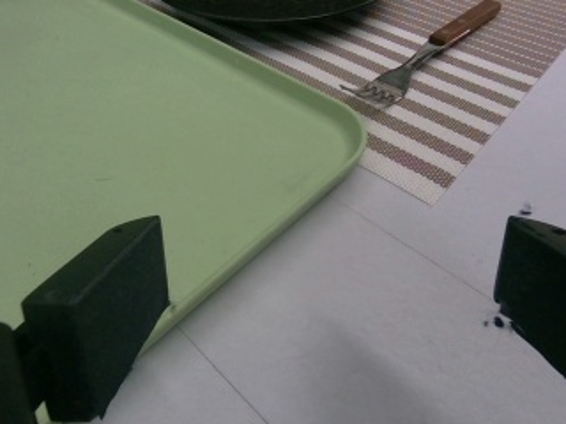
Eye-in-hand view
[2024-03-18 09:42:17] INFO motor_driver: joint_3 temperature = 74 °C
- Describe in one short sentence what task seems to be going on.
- A gripper seems to be working at a table setting, perhaps to pick up or arrange something, though its exact goal isn't clear.
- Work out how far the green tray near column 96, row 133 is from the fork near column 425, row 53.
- 8.7 inches
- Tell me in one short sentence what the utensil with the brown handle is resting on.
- The fork is resting on a striped placemat.
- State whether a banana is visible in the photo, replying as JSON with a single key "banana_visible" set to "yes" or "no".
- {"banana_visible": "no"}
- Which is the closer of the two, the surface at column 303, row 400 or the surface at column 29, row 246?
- the surface at column 303, row 400
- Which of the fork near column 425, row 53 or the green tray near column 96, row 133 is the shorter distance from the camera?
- the green tray
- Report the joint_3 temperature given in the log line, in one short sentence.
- The joint_3 temperature is 74 °C.
